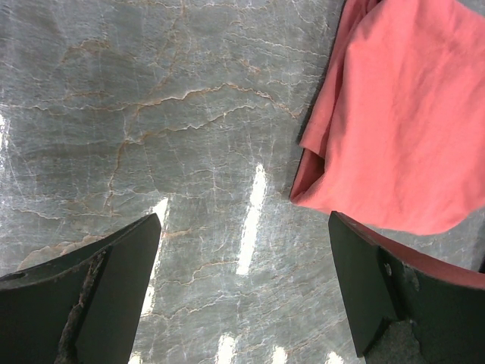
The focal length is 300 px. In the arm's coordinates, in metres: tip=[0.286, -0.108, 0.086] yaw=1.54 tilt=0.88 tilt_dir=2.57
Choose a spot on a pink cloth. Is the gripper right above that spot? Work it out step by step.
Pink cloth: at (392, 142)
Where the gripper would land: (187, 194)
Error right in the picture ≈ 0.197 m
Error up in the picture ≈ 0.035 m
Picture right, in the arm's axes = (cos(yaw), sin(yaw)) = (cos(1.54), sin(1.54)) = (0.031, 1.000)
Picture up, in the arm's axes = (-sin(yaw), cos(yaw)) = (-1.000, 0.031)
Move = error right × picture right + error up × picture up = 0.197 × (0.031, 1.000) + 0.035 × (-1.000, 0.031) = (-0.029, 0.198) m
New position = tip + move = (0.286, -0.108) + (-0.029, 0.198) = (0.257, 0.090) m
Distance to move = √((-0.029)² + 0.198²) = 0.200 m
Lined up (within 0.02 m)? 0.200 ≥ 0.02, so no
